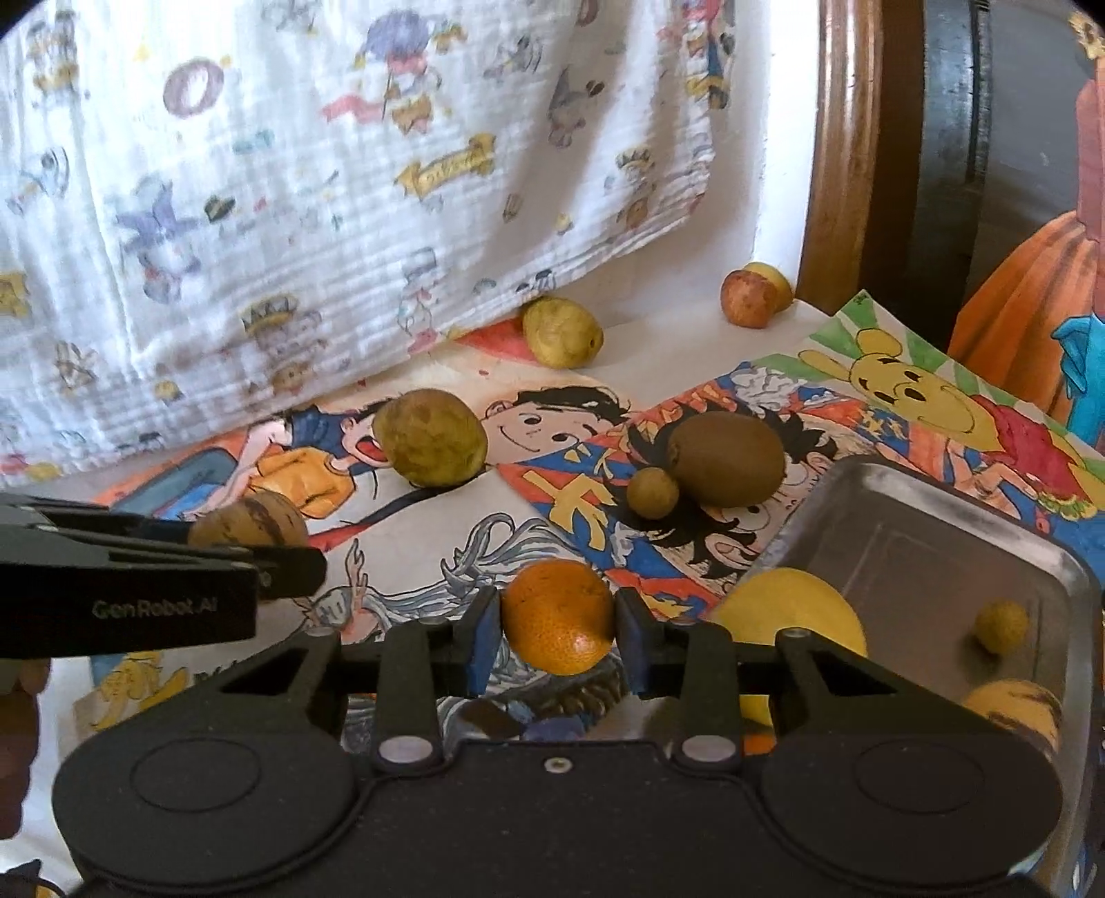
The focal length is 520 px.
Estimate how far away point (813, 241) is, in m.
0.51
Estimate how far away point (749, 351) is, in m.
0.46
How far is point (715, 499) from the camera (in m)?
0.26
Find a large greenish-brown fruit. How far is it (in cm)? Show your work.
Position in the image: (429, 445)
Opposite edges: (407, 392), (458, 485)
Span in pixels = √((458 − 407)² + (485 − 392)²) = 106 px
Real span ≈ 5.6 cm
Distance = focal length × real span / span in pixels = 520 × 5.6 / 106 = 27.5 cm
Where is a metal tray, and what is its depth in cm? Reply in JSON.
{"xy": [919, 546], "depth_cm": 23.9}
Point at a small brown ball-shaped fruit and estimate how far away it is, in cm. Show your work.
Position in the image: (652, 492)
Opposite edges: (630, 479), (675, 507)
Span in pixels = √((675 − 630)² + (507 − 479)²) = 53 px
Real span ≈ 2.7 cm
Distance = focal length × real span / span in pixels = 520 × 2.7 / 53 = 26.5 cm
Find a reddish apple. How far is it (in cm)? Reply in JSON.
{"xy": [748, 296], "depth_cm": 47.9}
